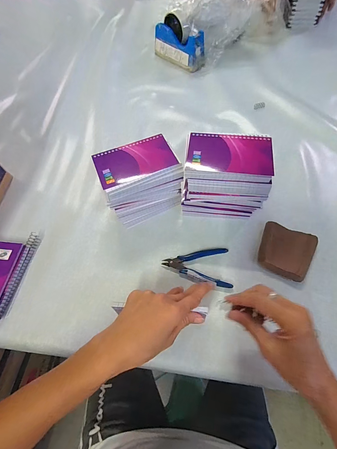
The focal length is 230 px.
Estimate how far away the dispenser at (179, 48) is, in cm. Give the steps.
Edge pixels: (168, 13), (194, 71)
Actual size ~ 18.5 cm
Apparent size = sqrt((194 - 168)**2 + (71 - 13)**2) = 64 px
Depth = focal length * actual size / apparent size = 230 * 18.5 / 64 = 66.5 cm
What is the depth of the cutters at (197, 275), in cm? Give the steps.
Edge pixels: (161, 261), (228, 251)
Actual size ~ 11.8 cm
Apparent size = sqrt((228 - 161)**2 + (261 - 251)**2) = 68 px
Depth = focal length * actual size / apparent size = 230 * 11.8 / 68 = 39.9 cm
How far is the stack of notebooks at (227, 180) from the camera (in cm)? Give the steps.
Edge pixels: (184, 175), (274, 175)
Actual size ~ 16.2 cm
Apparent size = 274 - 184 = 90 px
Depth = focal length * actual size / apparent size = 230 * 16.2 / 90 = 41.4 cm
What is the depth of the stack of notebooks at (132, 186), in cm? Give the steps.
Edge pixels: (104, 193), (182, 165)
Actual size ~ 15.4 cm
Apparent size = sqrt((182 - 104)**2 + (193 - 165)**2) = 83 px
Depth = focal length * actual size / apparent size = 230 * 15.4 / 83 = 42.7 cm
